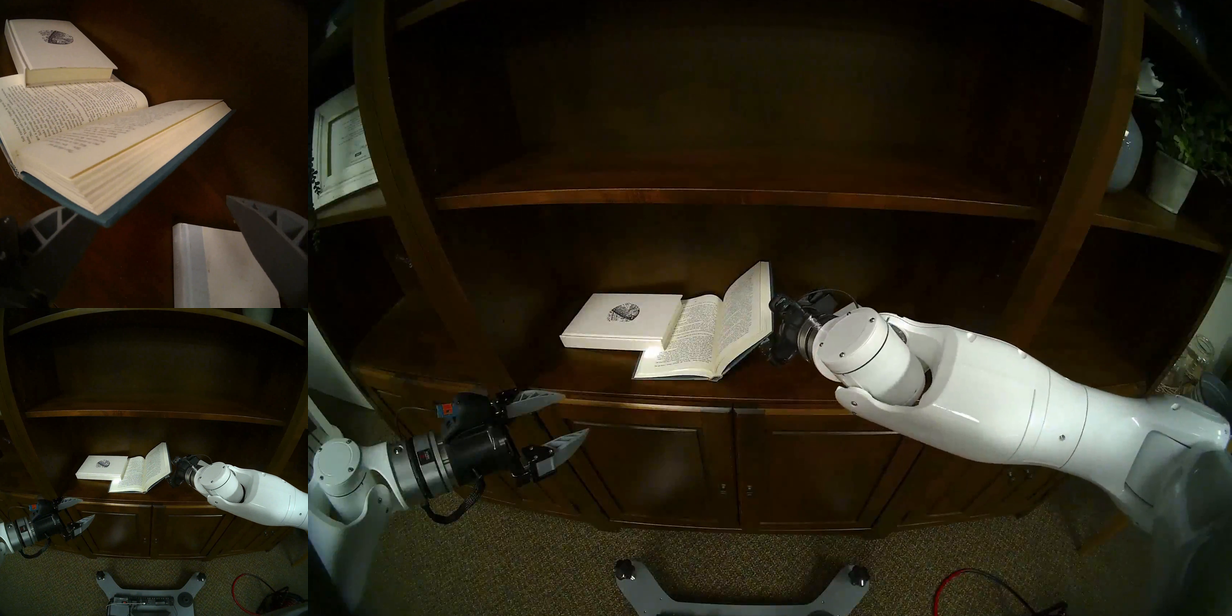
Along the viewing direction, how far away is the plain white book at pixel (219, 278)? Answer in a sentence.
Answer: The plain white book at pixel (219, 278) sits 19.5 centimetres from the camera.
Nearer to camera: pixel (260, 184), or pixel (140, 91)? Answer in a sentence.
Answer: Pixel (260, 184) and pixel (140, 91) differ in depth, and the closer of them is pixel (260, 184).
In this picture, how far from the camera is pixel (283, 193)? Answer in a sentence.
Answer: Along the camera's viewing axis, pixel (283, 193) is 23.9 centimetres out.
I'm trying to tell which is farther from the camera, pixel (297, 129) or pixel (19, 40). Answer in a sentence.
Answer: Comparing pixel (297, 129) with pixel (19, 40), the object at greater depth is pixel (19, 40).
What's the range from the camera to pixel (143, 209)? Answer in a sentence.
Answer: The camera is separated from pixel (143, 209) by 22.9 centimetres.
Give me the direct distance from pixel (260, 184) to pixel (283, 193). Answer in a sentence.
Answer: The distance from pixel (260, 184) to pixel (283, 193) is 3.9 centimetres.
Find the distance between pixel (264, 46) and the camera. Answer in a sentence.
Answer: The camera is separated from pixel (264, 46) by 18.5 centimetres.
